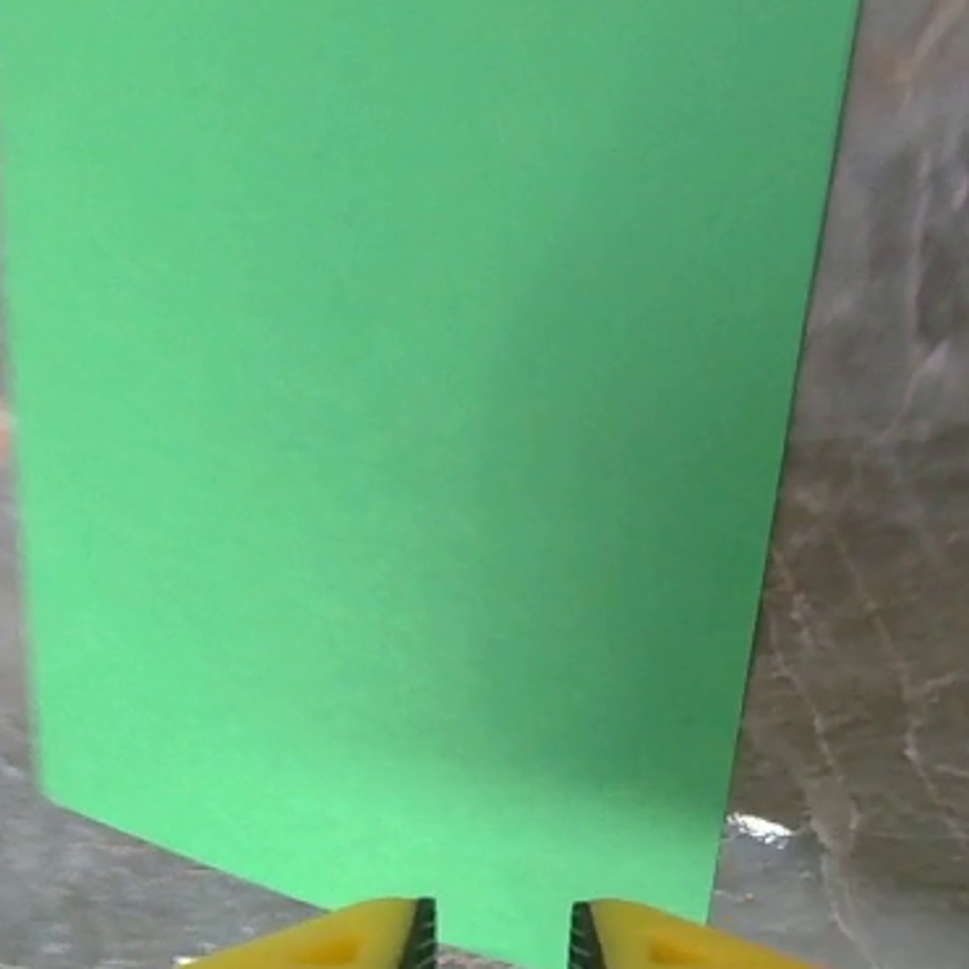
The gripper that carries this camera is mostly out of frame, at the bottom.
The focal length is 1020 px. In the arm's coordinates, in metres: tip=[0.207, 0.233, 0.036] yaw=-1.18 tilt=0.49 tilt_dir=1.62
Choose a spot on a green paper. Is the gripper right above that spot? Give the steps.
Green paper: pixel (408, 246)
Spot straight below the gripper: (598, 825)
Gap right in the image ~ -0.021 m
Gap up in the image ~ 0.061 m
Image right, in the arm's axes = (cos(yaw), sin(yaw)) = (cos(-1.18), sin(-1.18)) = (0.381, -0.925)
Image up, in the arm's axes = (-sin(yaw), cos(yaw)) = (0.925, 0.381)
Move = gap right * image right + gap up * image up = -0.021 * (0.381, -0.925) + 0.061 * (0.925, 0.381) = (0.048, 0.043) m
Goal = tip + move = (0.207, 0.233) + (0.048, 0.043) = (0.255, 0.276) m
Length of the move = sqrt(0.048**2 + 0.043**2) = 0.064 m
Lined up (within 0.02 m)? 0.064 >= 0.02, so no
